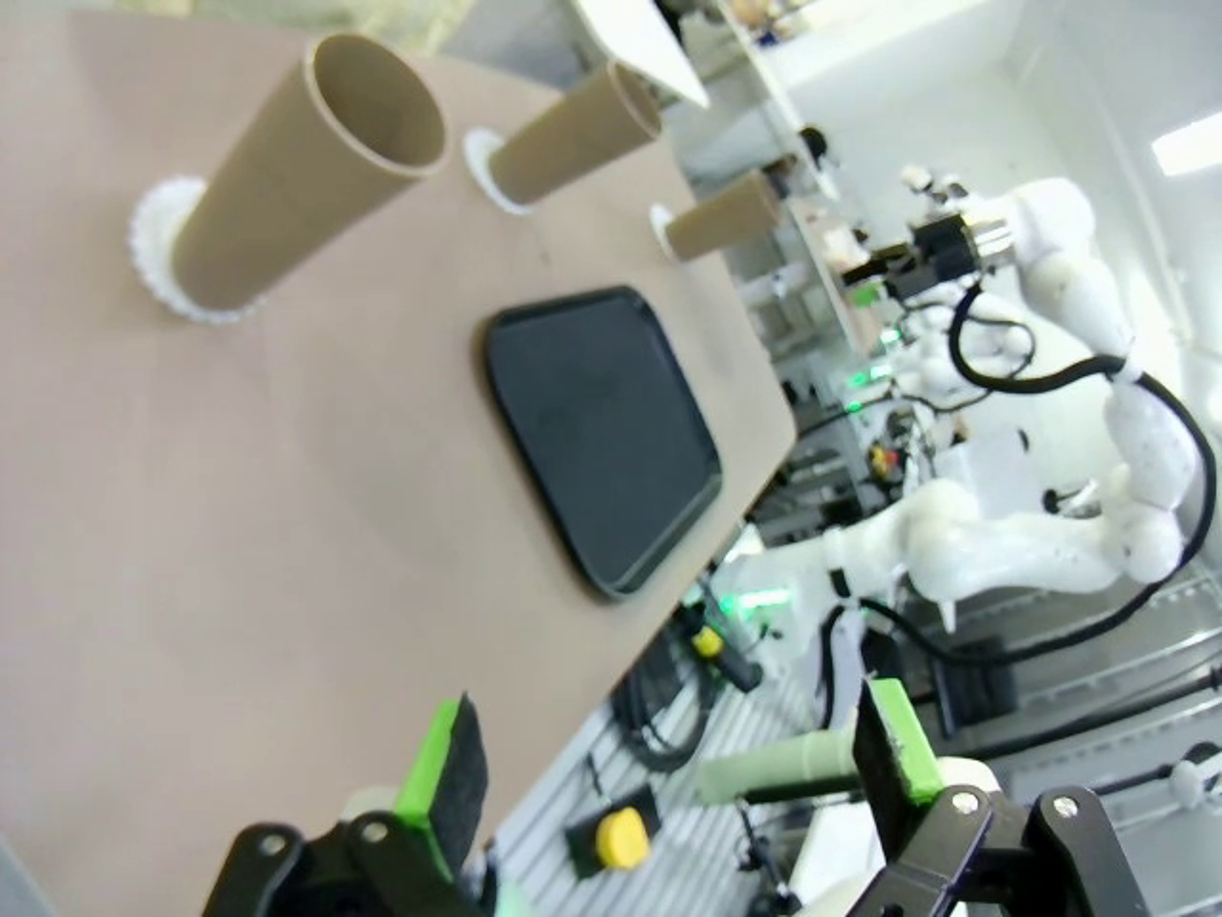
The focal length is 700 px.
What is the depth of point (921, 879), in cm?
7.4
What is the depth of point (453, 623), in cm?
42.6
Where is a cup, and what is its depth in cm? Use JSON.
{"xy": [270, 220], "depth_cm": 28.3}
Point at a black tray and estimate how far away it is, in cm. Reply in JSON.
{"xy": [596, 402], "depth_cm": 65.4}
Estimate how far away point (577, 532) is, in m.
0.562
